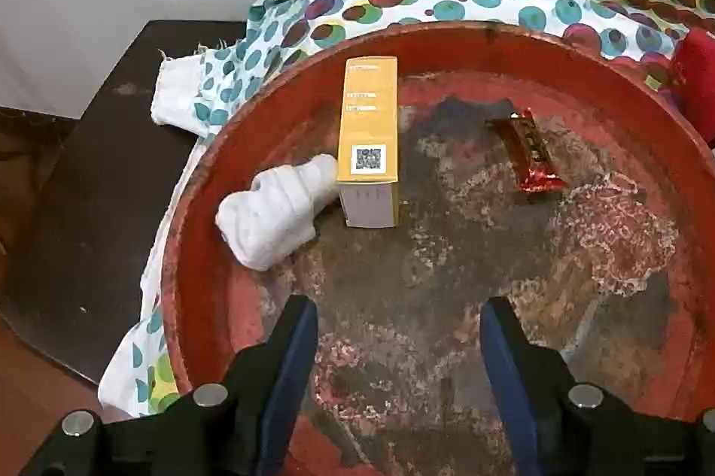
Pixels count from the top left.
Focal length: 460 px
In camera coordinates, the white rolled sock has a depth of 23 cm.
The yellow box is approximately 3 cm in width.
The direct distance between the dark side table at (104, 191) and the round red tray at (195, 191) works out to 31 cm.
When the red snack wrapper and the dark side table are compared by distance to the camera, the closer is the red snack wrapper.
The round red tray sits 24 cm from the camera.
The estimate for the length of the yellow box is 10 cm.
